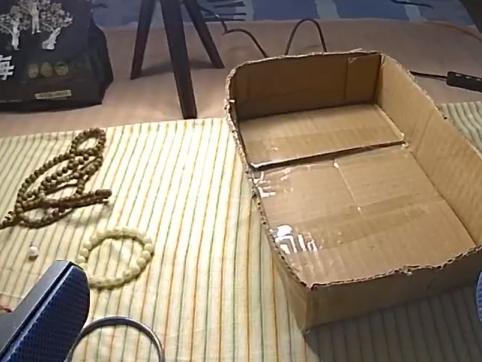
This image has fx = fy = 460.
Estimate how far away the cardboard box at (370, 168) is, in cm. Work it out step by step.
Physical size ~ 18.2 cm
Edge pixels: (258, 206), (465, 138)
Apparent size = sqrt((465 - 258)**2 + (206 - 138)**2) = 218 px
Depth = focal length * physical size / apparent size = 460 * 18.2 / 218 = 38.4 cm
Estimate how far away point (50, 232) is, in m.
0.350
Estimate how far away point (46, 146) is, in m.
0.444
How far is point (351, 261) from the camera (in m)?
0.329
